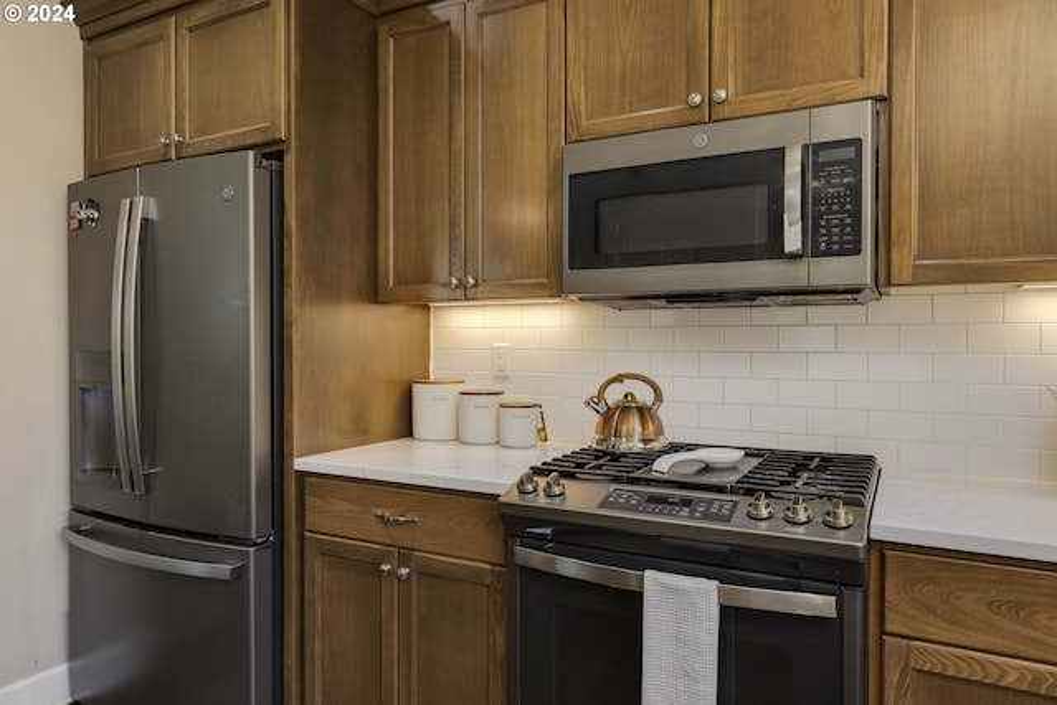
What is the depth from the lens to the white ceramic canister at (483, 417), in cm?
234.4
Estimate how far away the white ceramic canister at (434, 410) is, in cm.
241.2
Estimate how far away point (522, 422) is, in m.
2.26
